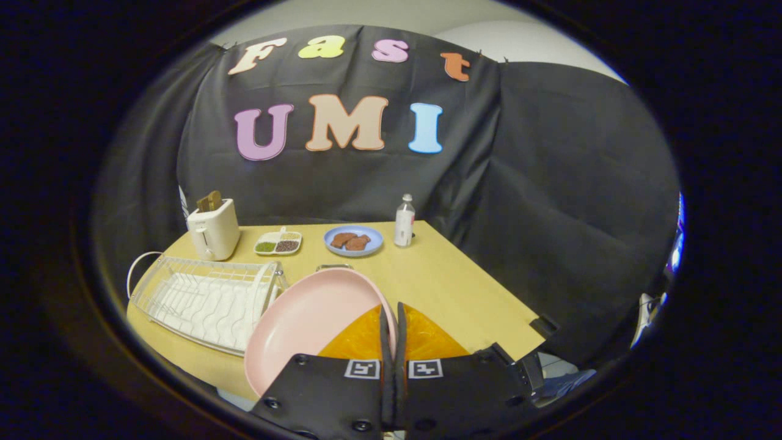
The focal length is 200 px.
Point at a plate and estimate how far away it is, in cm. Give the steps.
Pixel: (359, 230)
Edges: (324, 241), (382, 241)
Size in pixels = 382 - 324 = 58 px
True size ≈ 20.8 cm
Depth = focal length · true size / size in pixels = 200 · 20.8 / 58 = 71.7 cm
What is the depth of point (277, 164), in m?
0.78
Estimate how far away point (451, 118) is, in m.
0.90
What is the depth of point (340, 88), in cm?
69.9
